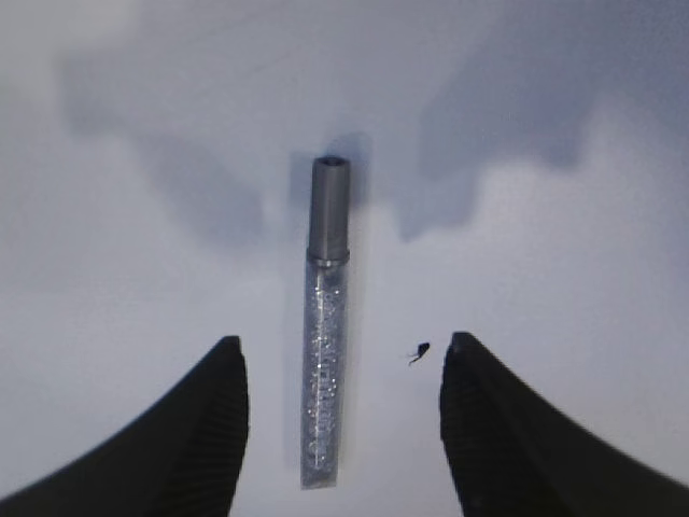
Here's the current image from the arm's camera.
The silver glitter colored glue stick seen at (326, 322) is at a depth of 17.5 cm.
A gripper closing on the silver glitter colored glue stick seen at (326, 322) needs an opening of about 1.4 cm.
